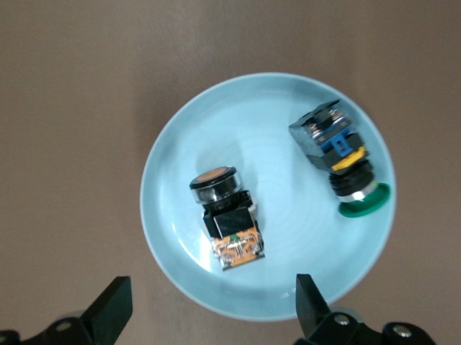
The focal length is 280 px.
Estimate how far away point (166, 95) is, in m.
0.21
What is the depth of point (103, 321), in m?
0.12
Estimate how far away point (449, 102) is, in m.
0.21
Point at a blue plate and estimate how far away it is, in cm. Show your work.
Position in the image: (234, 125)
Endpoints: (149, 244), (386, 147)
Apparent span = √((386 - 149)² + (244 - 147)²) = 256 px
Physical span ≈ 18.4 cm
Depth = focal length · physical span / apparent span = 280 · 18.4 / 256 = 20.1 cm
